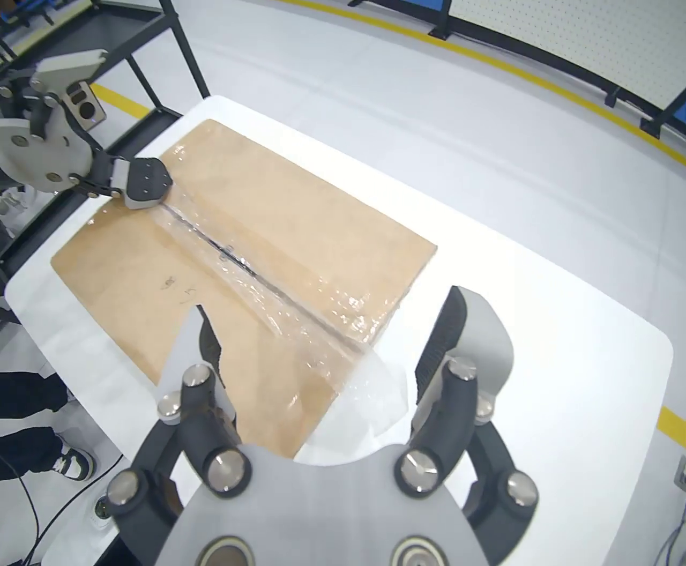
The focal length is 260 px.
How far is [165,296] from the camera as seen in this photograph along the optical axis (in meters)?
0.223

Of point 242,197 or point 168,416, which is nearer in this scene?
point 168,416

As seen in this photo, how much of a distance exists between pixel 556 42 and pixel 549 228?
1309 millimetres

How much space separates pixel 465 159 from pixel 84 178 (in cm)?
147.2

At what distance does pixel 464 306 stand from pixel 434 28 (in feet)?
8.223

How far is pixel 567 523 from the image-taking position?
0.913 feet

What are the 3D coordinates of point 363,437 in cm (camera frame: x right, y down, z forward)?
(3.3, 19.5, 32.5)

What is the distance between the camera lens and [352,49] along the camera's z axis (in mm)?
1634

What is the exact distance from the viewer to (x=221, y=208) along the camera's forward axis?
9.87 inches

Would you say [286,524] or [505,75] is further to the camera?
[505,75]

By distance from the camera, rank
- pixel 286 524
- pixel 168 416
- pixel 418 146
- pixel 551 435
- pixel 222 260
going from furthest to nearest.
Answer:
pixel 418 146 → pixel 551 435 → pixel 222 260 → pixel 168 416 → pixel 286 524

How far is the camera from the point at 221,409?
0.077 metres

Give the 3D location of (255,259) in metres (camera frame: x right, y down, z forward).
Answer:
(-0.072, -0.019, 0.229)

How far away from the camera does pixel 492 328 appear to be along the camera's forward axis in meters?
0.079

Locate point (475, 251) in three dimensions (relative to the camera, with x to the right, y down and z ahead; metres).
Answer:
(0.216, -0.048, 0.400)

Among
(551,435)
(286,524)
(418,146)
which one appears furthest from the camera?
(418,146)

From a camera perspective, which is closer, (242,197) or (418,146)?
(242,197)

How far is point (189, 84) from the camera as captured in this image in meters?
1.437

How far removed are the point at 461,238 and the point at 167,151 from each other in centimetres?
41.7

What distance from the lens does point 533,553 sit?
271mm

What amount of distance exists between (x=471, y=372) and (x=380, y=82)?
1.909m

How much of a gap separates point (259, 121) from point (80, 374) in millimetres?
542

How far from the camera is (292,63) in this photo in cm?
158.1
